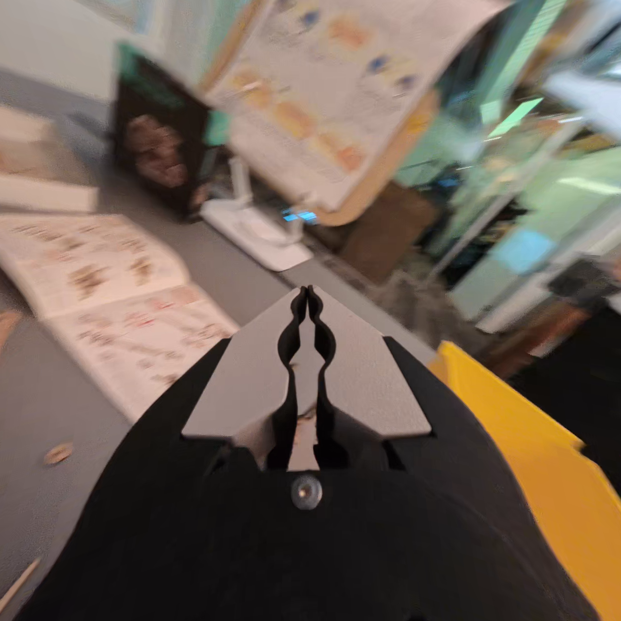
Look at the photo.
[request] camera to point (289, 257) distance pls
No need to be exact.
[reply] Around 54 centimetres.
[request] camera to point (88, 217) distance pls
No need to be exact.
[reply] Around 32 centimetres.
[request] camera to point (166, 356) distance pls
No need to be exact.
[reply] Around 25 centimetres.
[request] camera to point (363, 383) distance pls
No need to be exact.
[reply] Around 8 centimetres.
